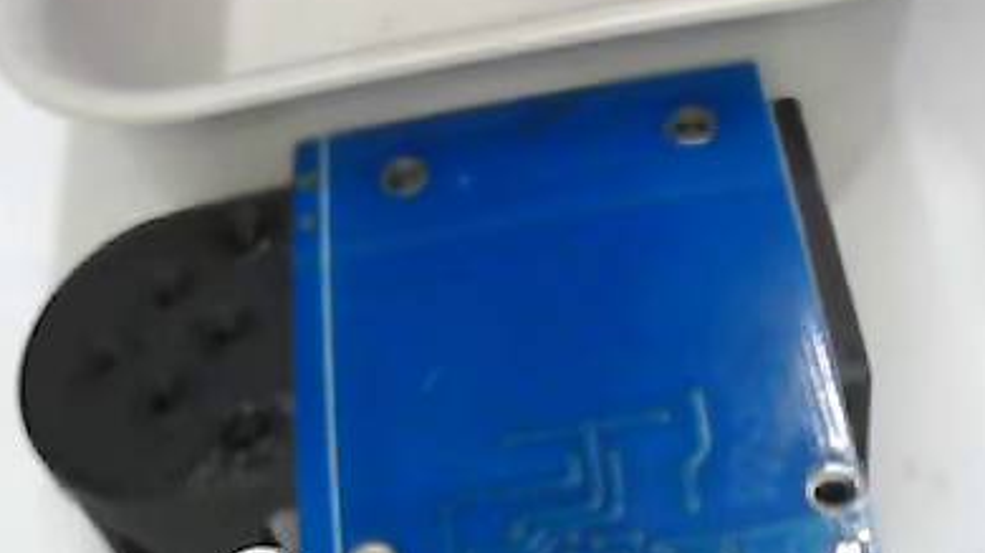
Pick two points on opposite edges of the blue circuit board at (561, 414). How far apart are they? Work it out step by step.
Actual size ≈ 8.1 cm
Endpoints: (298, 458), (831, 369)
Apparent size = √((831 - 298)² + (458 - 369)²) = 540 px
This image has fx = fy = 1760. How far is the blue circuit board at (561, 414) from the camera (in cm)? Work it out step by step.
Distance from the camera = focal length · actual size / apparent size = 1760 · 8.1 / 540 = 26.4 cm
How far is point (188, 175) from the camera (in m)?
0.298
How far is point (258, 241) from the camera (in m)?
0.285
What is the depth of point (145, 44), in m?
0.363
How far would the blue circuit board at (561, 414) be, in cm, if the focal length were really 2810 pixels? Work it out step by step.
Distance from the camera = focal length · actual size / apparent size = 2810 · 8.1 / 540 = 42.1 cm
